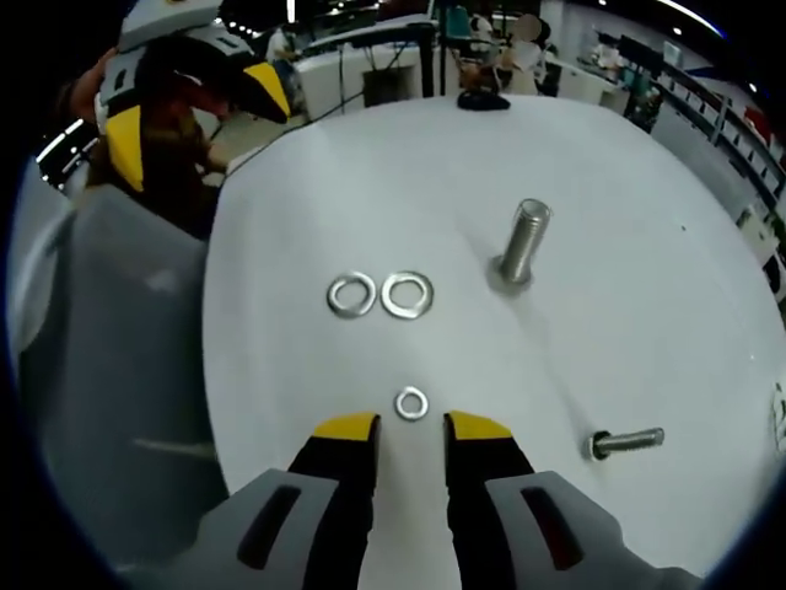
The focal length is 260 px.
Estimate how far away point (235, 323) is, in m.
0.176
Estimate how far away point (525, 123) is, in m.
0.337
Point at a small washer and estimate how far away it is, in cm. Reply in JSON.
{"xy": [413, 402], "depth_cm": 14.0}
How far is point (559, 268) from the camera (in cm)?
17.9
